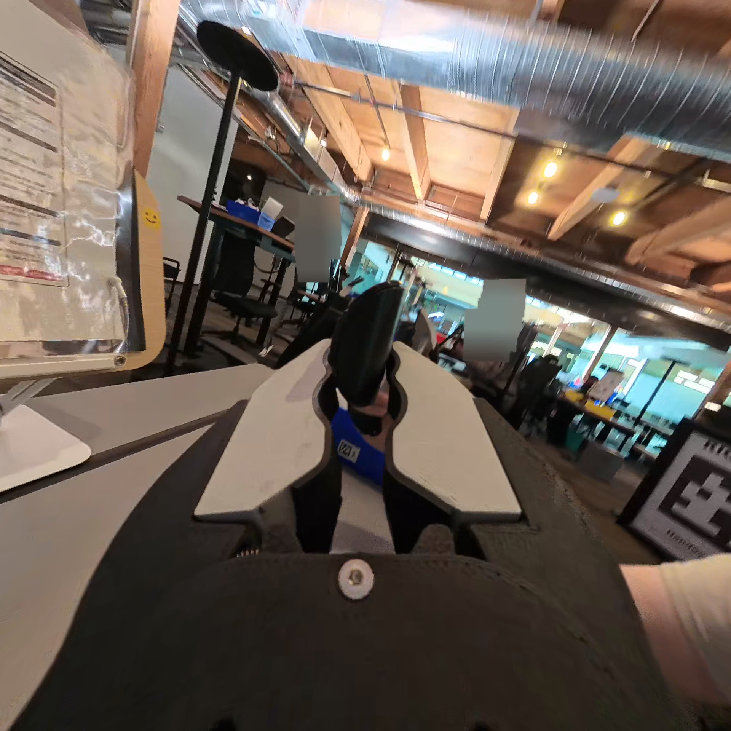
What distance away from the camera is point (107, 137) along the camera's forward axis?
0.318 metres

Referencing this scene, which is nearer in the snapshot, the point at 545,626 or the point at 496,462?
the point at 545,626

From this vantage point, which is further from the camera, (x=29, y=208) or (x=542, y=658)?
(x=29, y=208)

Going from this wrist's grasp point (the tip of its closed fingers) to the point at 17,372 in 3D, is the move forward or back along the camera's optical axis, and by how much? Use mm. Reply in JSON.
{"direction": "forward", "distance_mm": 115}

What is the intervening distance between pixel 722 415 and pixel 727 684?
3278 millimetres

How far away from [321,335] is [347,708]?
142.1 centimetres

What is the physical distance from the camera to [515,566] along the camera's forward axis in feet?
0.180

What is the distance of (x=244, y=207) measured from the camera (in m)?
2.263

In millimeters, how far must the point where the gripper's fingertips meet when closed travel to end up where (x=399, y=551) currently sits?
383

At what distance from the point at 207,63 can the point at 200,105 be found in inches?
84.82

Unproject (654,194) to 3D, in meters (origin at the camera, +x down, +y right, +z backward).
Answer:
(-2.117, 3.572, -3.793)

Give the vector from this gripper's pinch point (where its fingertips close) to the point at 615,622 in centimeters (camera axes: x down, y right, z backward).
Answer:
(4.9, 4.1, 9.5)

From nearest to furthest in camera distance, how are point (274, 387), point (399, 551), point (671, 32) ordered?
point (274, 387)
point (399, 551)
point (671, 32)

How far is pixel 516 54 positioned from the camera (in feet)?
6.131

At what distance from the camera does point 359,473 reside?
570 millimetres

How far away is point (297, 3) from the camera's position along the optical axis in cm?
219.3

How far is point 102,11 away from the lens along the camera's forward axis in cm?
277.7

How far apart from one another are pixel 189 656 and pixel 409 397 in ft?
0.235

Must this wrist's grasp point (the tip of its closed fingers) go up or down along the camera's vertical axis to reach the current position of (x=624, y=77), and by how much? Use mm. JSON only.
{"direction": "up", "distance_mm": 1640}

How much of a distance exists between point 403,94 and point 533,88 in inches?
74.27

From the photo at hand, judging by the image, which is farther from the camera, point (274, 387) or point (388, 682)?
point (274, 387)

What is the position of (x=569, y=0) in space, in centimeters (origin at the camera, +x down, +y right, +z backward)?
(-263.9, 147.7, -221.7)

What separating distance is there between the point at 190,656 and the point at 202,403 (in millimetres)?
624

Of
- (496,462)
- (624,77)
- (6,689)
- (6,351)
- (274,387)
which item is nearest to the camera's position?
(496,462)

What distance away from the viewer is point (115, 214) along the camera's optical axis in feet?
1.102

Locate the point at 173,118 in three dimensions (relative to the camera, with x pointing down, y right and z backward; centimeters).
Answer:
(-345.1, -267.9, -428.7)

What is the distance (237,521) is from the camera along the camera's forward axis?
0.202ft
